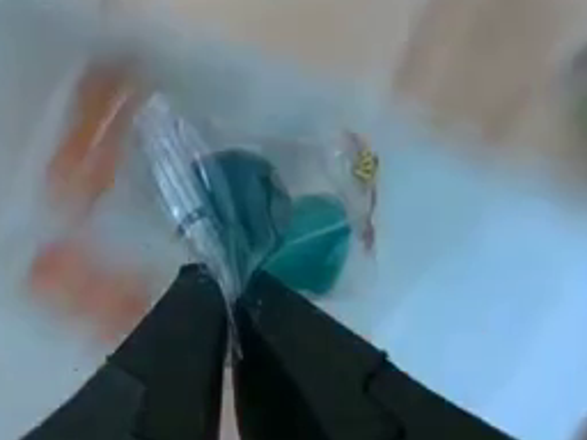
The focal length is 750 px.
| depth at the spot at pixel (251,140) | 258 mm |
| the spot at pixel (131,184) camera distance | 260 mm |
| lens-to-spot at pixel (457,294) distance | 259 mm |
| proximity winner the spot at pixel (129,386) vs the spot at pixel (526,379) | the spot at pixel (129,386) |
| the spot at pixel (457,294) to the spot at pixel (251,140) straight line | 85 mm |
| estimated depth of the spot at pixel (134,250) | 262 mm |
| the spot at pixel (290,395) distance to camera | 75 mm |
